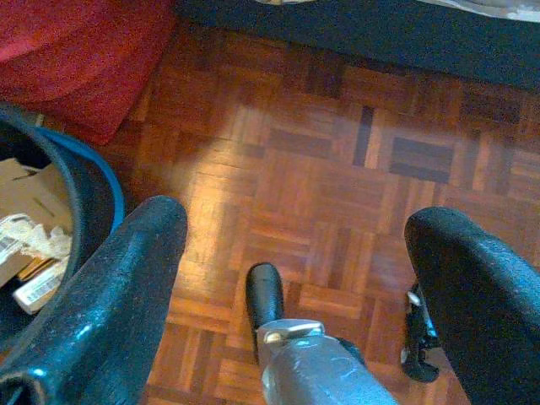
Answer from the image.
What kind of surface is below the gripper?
It is a brown wooden parquet floor.
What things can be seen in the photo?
A dark round bin with rubbish in it, a red cloth, a silver-and-black object, a small black object and a dark blue panel are in view, along with two gripper fingers.
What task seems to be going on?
Possibly picking up or handling a silver-and-black object
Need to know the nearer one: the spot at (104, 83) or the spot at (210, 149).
the spot at (104, 83)
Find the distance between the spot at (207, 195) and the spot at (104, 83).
about 10.3 in
